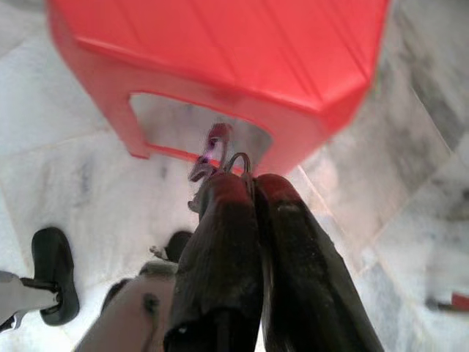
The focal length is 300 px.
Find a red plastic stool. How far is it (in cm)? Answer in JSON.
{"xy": [286, 66], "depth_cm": 22.4}
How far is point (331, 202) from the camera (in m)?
0.689
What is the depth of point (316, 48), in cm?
22.7
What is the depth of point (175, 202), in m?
0.648
